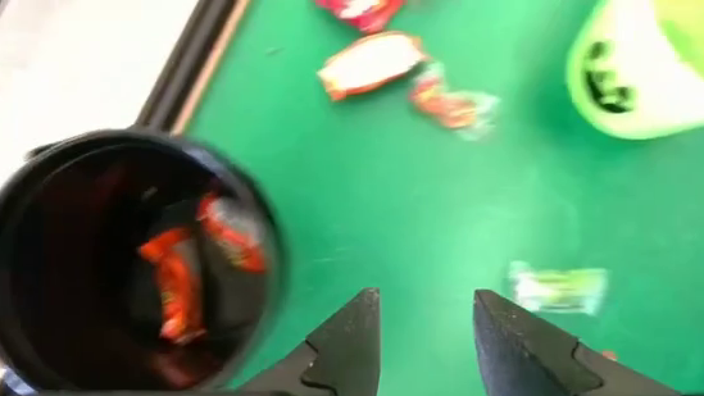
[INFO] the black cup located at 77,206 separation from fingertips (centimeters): 25
